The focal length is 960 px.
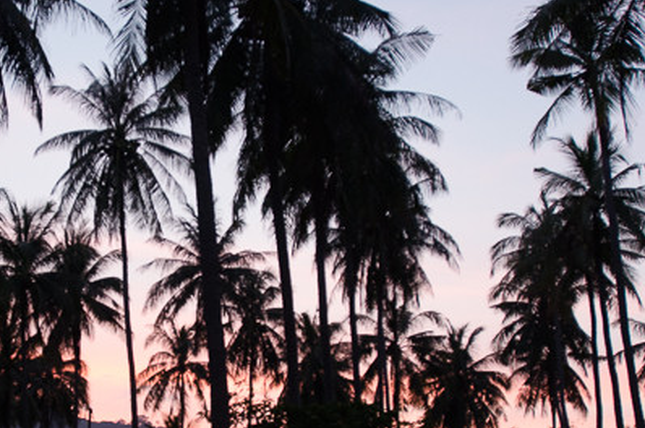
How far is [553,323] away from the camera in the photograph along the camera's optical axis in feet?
134

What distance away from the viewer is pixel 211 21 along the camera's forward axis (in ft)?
63.9

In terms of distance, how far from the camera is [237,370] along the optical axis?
42.3 meters

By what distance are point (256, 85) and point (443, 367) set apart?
28.6 metres

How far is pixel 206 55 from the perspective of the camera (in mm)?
17043

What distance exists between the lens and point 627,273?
36.9 m

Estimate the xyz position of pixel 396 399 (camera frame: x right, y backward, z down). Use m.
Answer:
(3.22, -43.93, 8.33)

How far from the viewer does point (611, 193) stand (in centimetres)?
3196

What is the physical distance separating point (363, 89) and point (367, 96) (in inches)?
6.7

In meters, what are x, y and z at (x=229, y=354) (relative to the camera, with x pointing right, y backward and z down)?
(-4.01, -41.47, 6.06)

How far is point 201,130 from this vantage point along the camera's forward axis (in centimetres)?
1606

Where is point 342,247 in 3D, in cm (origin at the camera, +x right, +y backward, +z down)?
(61, -3300, 114)

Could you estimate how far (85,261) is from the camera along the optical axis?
36615mm

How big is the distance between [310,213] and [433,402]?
2291 cm

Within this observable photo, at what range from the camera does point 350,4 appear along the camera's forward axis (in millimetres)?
19194

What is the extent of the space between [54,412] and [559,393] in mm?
25096
